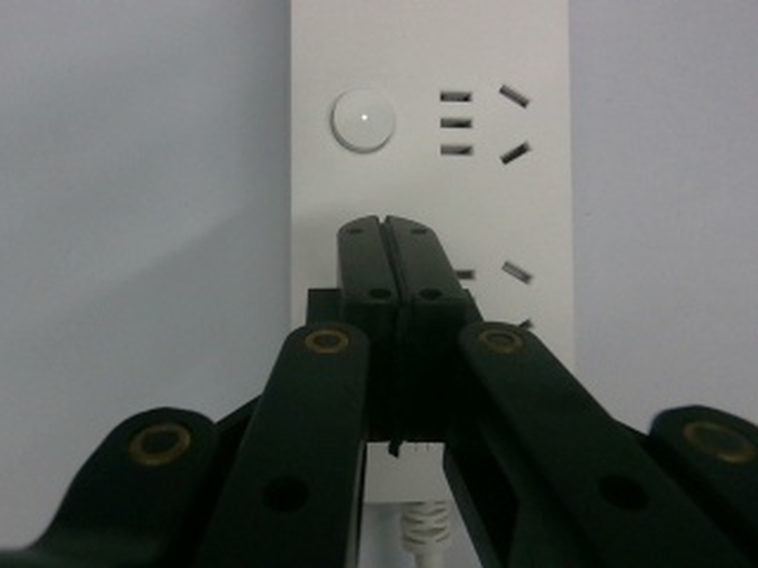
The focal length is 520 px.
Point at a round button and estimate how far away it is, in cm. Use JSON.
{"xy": [361, 119], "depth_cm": 12.0}
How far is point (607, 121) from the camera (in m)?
0.159
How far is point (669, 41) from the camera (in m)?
0.162
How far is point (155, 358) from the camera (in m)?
0.144
